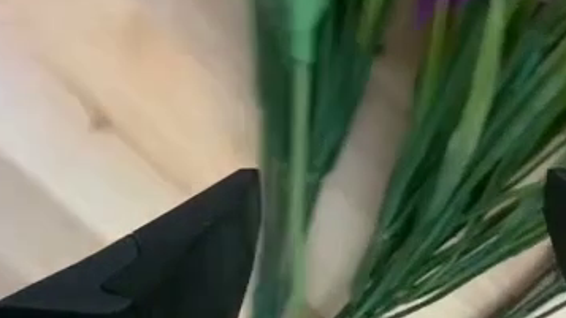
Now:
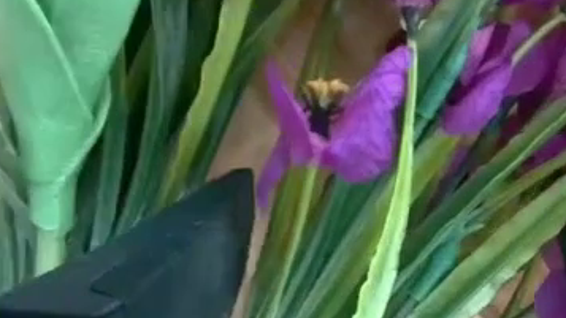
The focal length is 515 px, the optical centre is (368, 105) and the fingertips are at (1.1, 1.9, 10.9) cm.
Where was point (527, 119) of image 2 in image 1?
out of view
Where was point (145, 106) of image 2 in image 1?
out of view
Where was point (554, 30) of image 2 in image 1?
out of view
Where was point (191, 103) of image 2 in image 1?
out of view
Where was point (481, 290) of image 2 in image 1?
[553, 80]
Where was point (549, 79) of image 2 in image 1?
out of view
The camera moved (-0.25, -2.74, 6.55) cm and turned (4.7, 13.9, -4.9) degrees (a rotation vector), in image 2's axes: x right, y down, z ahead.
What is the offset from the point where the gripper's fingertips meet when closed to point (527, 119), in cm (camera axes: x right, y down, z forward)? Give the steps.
Same point in image 1: out of view, so can't triangulate
Depth by eye: about 9.3 cm
Right of the camera = (x - centre x) * depth / focal length = (527 - 368) * 9.3 / 515 = 2.9 cm
Down from the camera = (y - centre y) * depth / focal length = (119 - 105) * 9.3 / 515 = 0.3 cm
From the fingertips = (right, down, depth) - fingertips = (2.9, 0.3, 9.3) - (1.1, 1.9, 10.9) = (1.8, -1.6, -1.6) cm
Between the fingers? no
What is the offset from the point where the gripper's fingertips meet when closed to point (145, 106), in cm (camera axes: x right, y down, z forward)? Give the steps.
Same point in image 1: out of view, so can't triangulate
Depth by eye: about 9.0 cm
Right of the camera = (x - centre x) * depth / focal length = (145 - 368) * 9.0 / 515 = -3.9 cm
Down from the camera = (y - centre y) * depth / focal length = (106 - 105) * 9.0 / 515 = 0.0 cm
From the fingertips = (right, down, depth) - fingertips = (-3.9, 0.0, 9.0) - (1.1, 1.9, 10.9) = (-5.0, -1.9, -1.9) cm
Between the fingers? no
